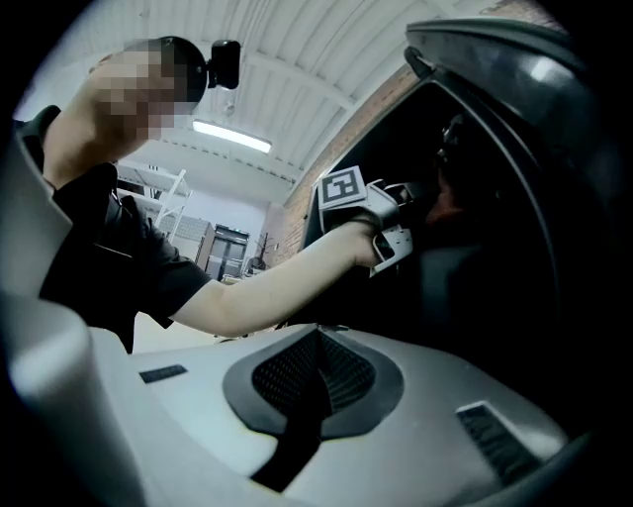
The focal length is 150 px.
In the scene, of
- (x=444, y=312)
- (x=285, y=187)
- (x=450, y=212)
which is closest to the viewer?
(x=450, y=212)

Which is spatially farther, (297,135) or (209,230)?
(209,230)

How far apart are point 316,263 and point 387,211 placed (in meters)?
0.11

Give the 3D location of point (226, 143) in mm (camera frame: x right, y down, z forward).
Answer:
(-1538, -1824, 1957)

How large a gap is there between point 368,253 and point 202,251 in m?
3.58

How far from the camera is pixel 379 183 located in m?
0.18

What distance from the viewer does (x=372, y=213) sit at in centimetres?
17.5

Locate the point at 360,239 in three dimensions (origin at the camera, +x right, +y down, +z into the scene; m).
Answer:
(0.057, -0.016, 0.193)

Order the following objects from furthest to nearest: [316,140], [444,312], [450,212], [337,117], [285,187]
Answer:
[285,187], [316,140], [337,117], [444,312], [450,212]

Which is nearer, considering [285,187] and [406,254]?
[406,254]

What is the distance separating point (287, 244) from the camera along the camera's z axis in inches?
75.50

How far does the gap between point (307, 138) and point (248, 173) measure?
1.35 meters

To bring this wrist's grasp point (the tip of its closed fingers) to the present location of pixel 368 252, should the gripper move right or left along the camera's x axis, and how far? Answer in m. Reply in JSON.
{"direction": "right", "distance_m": 0.075}

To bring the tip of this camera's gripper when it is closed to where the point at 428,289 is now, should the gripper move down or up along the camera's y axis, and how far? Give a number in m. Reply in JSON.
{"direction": "down", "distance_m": 0.047}

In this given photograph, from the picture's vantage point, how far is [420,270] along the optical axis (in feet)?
1.19

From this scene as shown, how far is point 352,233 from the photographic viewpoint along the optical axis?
7.67 inches

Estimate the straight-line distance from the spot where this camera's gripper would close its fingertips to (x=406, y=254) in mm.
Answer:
140

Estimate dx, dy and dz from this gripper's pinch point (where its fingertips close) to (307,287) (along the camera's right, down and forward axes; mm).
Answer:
(-6, -5, 86)

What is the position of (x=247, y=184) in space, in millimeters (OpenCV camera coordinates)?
(-1348, -1292, 2603)

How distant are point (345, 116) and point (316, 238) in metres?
1.77

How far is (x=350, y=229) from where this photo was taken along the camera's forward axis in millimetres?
196

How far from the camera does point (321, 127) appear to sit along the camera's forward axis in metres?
1.69

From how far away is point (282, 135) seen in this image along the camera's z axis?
1872 mm

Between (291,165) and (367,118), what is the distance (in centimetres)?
187.5

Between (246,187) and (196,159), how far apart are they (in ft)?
3.83

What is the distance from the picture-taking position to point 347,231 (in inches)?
7.75

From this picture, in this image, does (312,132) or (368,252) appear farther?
(312,132)
